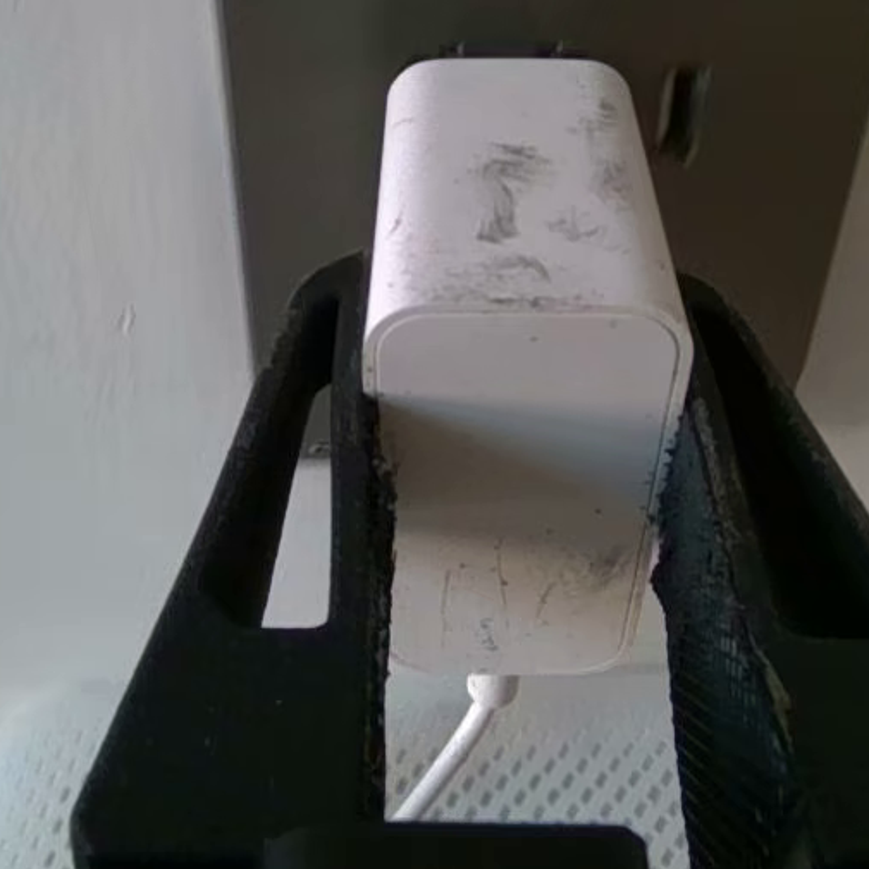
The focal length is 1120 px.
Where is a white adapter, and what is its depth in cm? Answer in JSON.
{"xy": [525, 398], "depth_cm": 10.3}
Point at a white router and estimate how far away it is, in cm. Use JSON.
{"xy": [31, 811], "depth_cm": 21.6}
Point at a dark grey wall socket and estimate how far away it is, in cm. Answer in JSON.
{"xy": [823, 124], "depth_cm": 15.8}
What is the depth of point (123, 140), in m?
0.169
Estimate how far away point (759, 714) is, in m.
0.076
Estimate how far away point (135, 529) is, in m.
0.215
